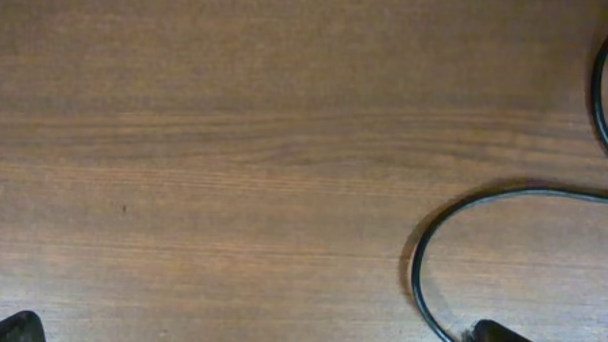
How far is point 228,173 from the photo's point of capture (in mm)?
300

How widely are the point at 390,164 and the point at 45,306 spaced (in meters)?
0.260

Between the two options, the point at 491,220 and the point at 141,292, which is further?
the point at 491,220

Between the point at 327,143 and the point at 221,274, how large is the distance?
117 mm

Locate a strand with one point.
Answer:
(460,206)

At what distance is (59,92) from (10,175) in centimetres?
6.7

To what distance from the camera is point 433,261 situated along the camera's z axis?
1.034 ft

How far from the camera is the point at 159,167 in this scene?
0.295 m

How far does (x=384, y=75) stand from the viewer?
1.016ft

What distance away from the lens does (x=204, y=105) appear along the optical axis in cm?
29.8

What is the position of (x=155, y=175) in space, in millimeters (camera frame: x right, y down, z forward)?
(-102, 3, 295)

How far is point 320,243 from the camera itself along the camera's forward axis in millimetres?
307

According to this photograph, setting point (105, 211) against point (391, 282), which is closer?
point (105, 211)

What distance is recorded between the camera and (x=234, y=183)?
0.301m

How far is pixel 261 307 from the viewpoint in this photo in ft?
0.998

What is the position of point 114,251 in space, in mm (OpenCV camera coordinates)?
(-131, 56, 293)

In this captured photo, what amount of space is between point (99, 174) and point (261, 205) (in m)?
0.113
